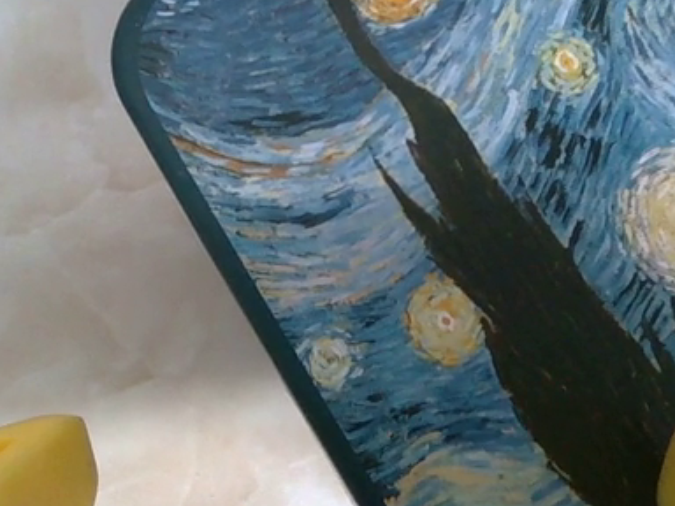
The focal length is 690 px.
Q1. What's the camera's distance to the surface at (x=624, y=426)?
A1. 0.092m

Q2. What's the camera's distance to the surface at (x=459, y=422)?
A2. 0.090m

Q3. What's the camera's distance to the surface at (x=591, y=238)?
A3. 0.094m

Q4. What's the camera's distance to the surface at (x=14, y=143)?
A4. 0.163m

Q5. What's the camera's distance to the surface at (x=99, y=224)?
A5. 0.163m

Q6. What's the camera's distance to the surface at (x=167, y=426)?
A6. 0.160m

